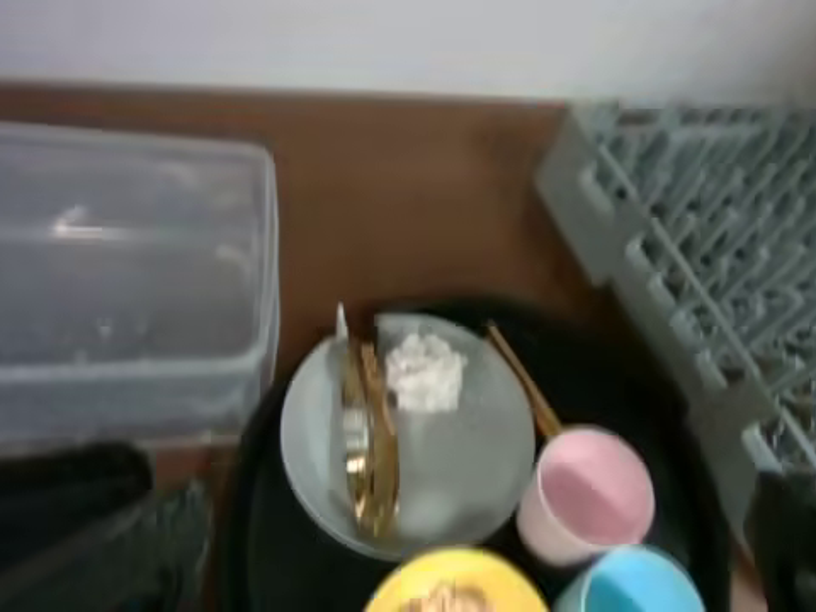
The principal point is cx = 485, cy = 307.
What would the camera-frame (x right, y down, z forward) coordinates of the small pink cup be, in inches, if you shifted the origin to the gripper's fingertips?
[3.0, 4.4, 11.8]
